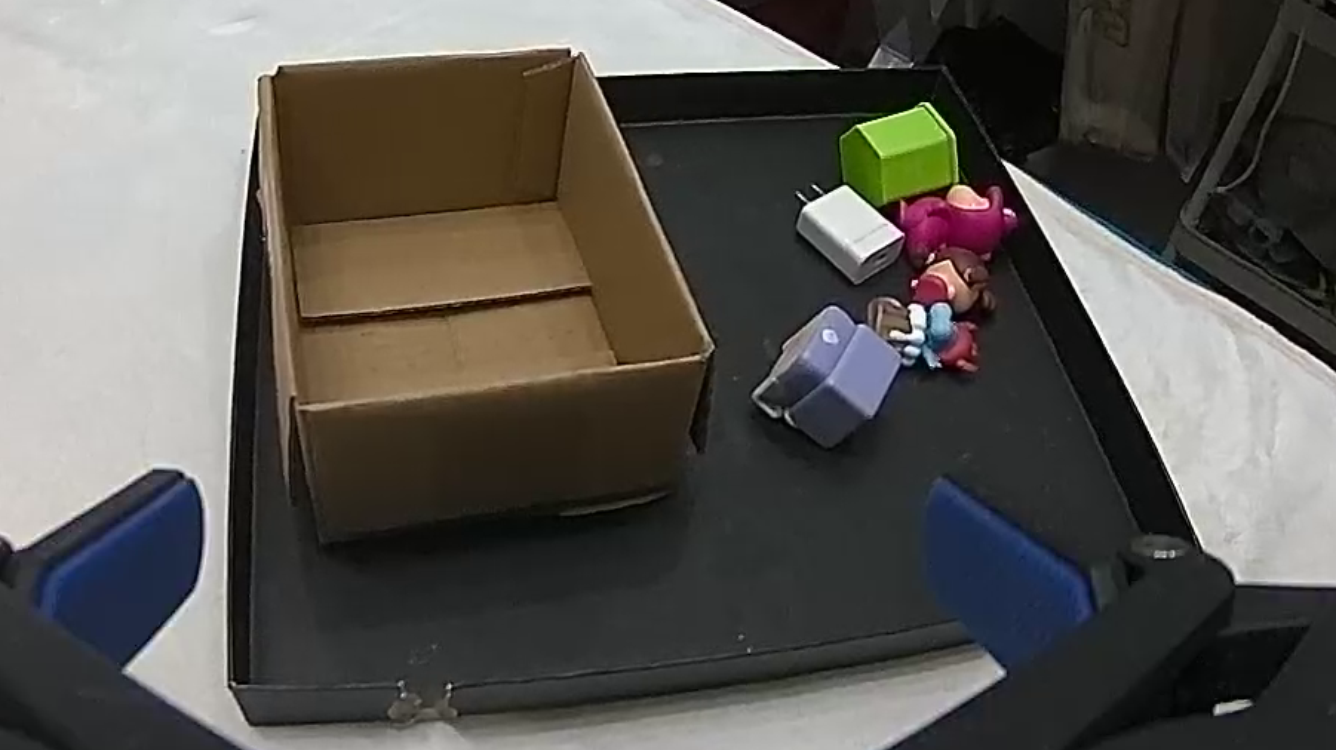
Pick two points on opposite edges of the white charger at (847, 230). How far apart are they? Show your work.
Physical size ≈ 5.5 cm
Edge pixels: (809, 197), (887, 266)
Apparent size = √((887 − 809)² + (266 − 197)²) = 104 px
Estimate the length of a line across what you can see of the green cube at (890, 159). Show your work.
Physical size ≈ 6.6 cm
Edge pixels: (842, 176), (954, 138)
Apparent size = √((954 − 842)² + (176 − 138)²) = 118 px
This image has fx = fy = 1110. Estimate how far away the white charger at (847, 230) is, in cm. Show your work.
Depth = focal length × physical size ÷ apparent size = 1110 × 5.5 ÷ 104 = 58.7 cm
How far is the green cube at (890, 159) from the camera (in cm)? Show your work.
Depth = focal length × physical size ÷ apparent size = 1110 × 6.6 ÷ 118 = 62.1 cm
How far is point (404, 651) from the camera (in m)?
0.395
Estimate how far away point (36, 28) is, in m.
0.701
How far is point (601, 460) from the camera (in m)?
0.405
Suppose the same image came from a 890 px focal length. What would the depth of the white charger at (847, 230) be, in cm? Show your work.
Depth = focal length × physical size ÷ apparent size = 890 × 5.5 ÷ 104 = 47.1 cm
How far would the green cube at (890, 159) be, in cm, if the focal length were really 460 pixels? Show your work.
Depth = focal length × physical size ÷ apparent size = 460 × 6.6 ÷ 118 = 25.7 cm
